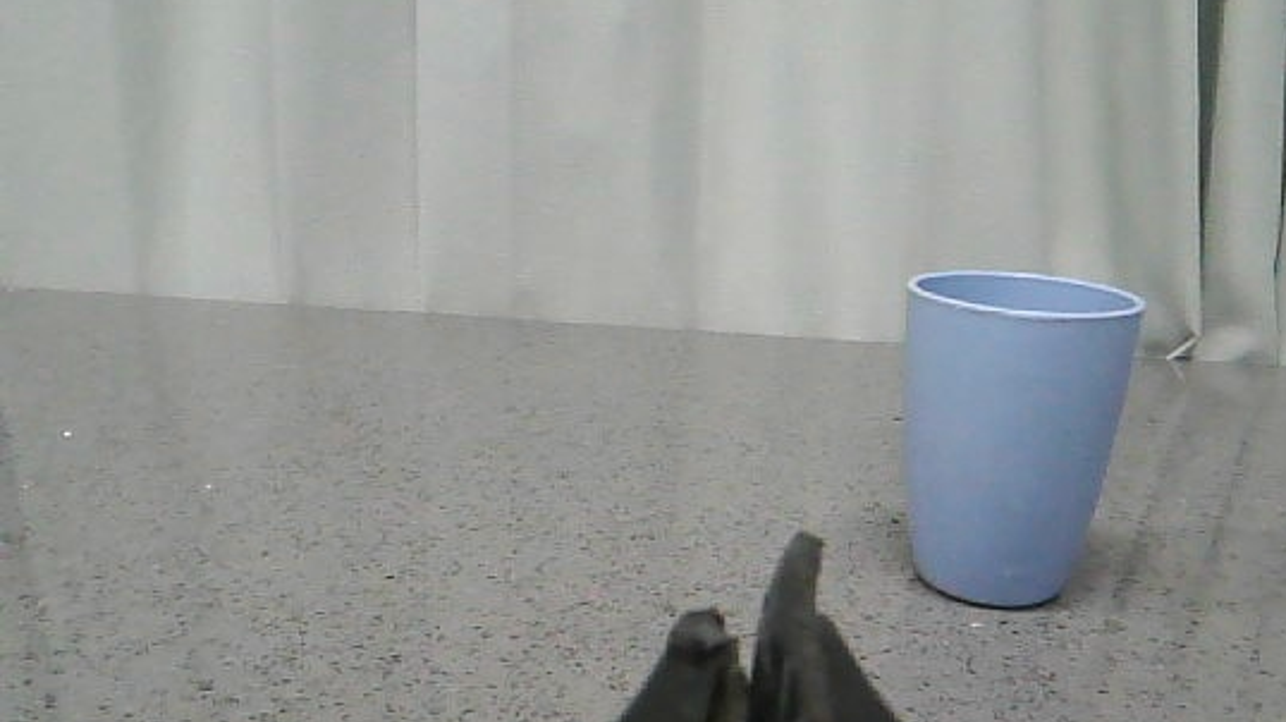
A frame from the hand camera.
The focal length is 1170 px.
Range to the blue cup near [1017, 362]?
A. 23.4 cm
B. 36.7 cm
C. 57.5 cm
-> B
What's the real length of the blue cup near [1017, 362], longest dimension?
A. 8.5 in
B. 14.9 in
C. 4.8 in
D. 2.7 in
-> C
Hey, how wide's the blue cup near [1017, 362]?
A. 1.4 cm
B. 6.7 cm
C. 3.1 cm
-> B
